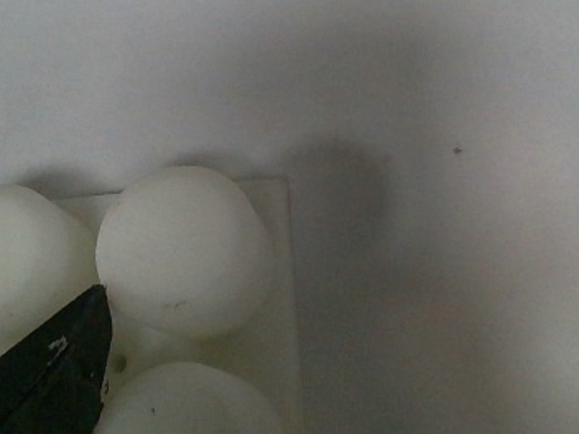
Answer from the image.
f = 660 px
How much farther off is the surface at (209, 133) than the surface at (181, 206), in millimetres? Roughly is fine. -> 24mm
Less than 90mm between the lens and the surface at (10, 94)? -> no
How far into the scene is the surface at (336, 97), counting from the camera, in millimetres? Roughly is fine. -> 120mm
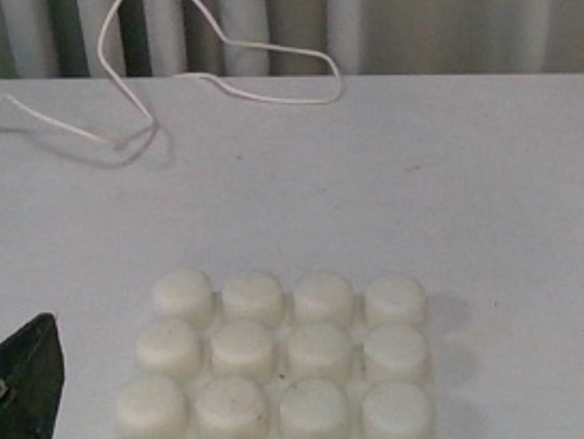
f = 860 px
How much farther off is the surface at (1, 63) than the surface at (259, 410), in millimetres? Roughly is fine. -> 314mm
Less than 800mm between the lens and the surface at (403, 255)? -> yes
How far into the scene is the surface at (210, 258), counting from the camera, in millimetres? Roughly is fine. -> 434mm
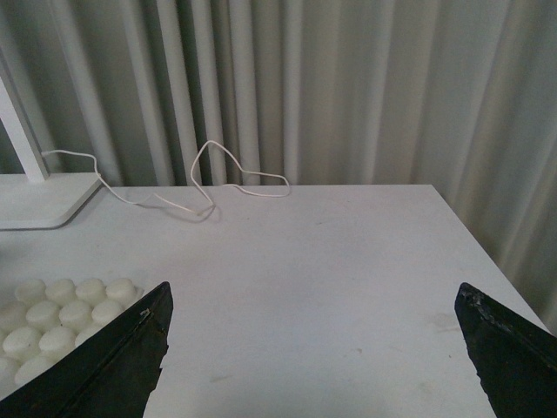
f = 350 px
How much farther off is the surface at (432, 84) than the surface at (432, 327), in millimetres? Roughly is fine. -> 232mm
Less than 1300mm between the lens and the surface at (543, 185)? -> yes
How far into the scene is the surface at (394, 150), counting from the camera, in millimetres? Roughly is fine. -> 624mm
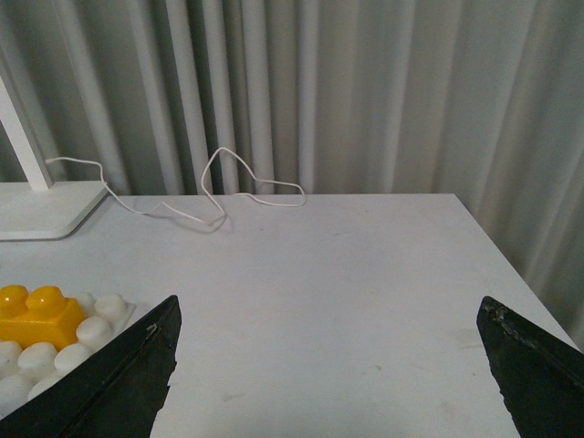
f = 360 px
How much farther off is the surface at (105, 255) than the surface at (268, 296), in millimetres? Roughly is fine. -> 67mm
Less than 840mm between the lens and the surface at (254, 121)? -> yes
How far into the scene is the surface at (116, 215), counting from the camera, in millimetres? Roughly is fine. -> 541mm
